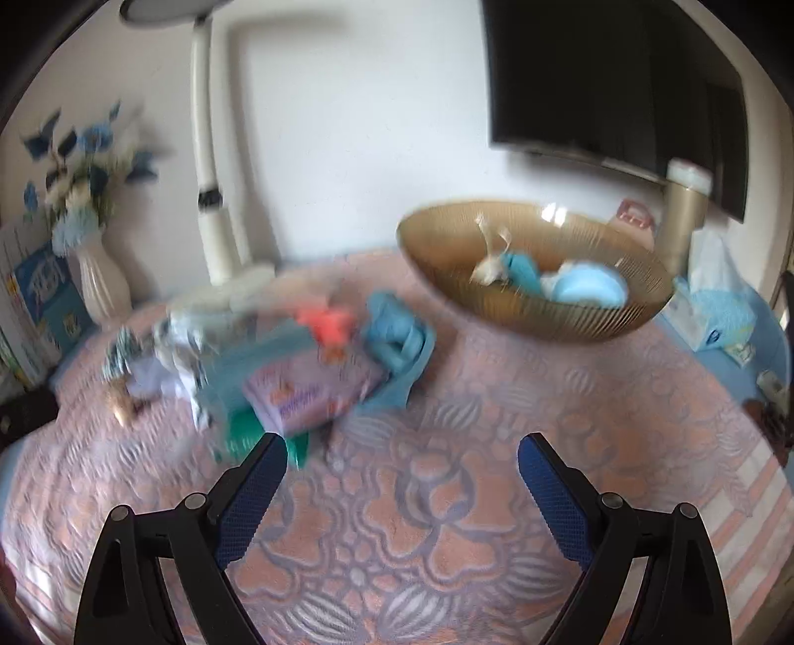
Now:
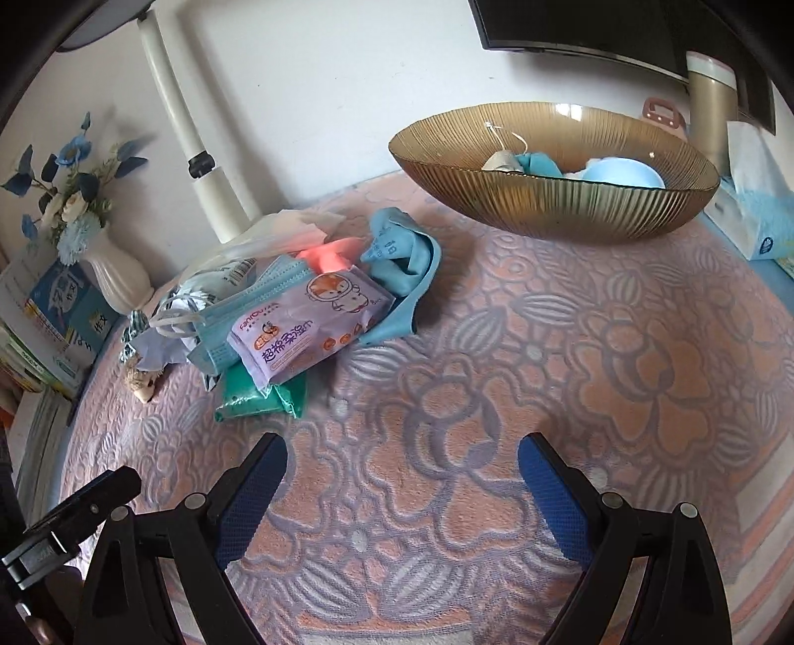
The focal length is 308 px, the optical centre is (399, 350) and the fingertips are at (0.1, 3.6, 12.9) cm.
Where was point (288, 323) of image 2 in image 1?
[302, 386]
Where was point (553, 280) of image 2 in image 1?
[520, 374]
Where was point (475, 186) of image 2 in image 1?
[465, 290]
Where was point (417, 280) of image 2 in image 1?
[409, 363]
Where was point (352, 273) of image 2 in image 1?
[352, 348]
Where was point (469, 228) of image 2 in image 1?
[452, 320]
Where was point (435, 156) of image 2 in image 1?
[429, 246]
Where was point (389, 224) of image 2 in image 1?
[388, 308]
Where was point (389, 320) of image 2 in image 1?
[383, 395]
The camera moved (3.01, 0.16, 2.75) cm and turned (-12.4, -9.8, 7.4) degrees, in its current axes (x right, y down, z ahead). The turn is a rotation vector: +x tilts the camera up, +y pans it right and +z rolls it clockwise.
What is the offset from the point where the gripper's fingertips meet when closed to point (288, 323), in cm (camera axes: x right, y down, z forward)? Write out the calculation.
Same point in image 1: (302, 386)
Lens distortion: small
Without the rotation = (302, 386) rotated by (12.4, 9.8, -7.4) degrees = (359, 327)
Disparity in x = 359 − 288 = 71 px
Pixels from centre = 359 − 399 = -40 px
Depth = (focal length × move right − pixels from centre × move ahead) / disparity = (308 × 3.01 − (-40) × 2.75) / 71 = (927.08 − (-110)) / 71 = 1037.08 / 71 = 14.6 cm
Right of the camera ≈ -5.5 cm
Down from the camera ≈ -1.4 cm
From the fingertips = (right, down, depth) − fingertips = (-5.5, -1.4, 14.6) − (0.1, 3.6, 12.9) = (-5.6, -5.0, 1.7) cm
Between the fingers? no
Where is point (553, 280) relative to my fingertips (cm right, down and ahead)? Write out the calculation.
Same point in image 1: (520, 374)
Lens distortion: too large to triangulate
Depth by eye ≈ 16.3 cm
Right of the camera ≈ 9.2 cm
Down from the camera ≈ -4.2 cm
From the fingertips = (right, down, depth) − fingertips = (9.2, -4.2, 16.3) − (0.1, 3.6, 12.9) = (9.1, -7.8, 3.4) cm
Between the fingers? no
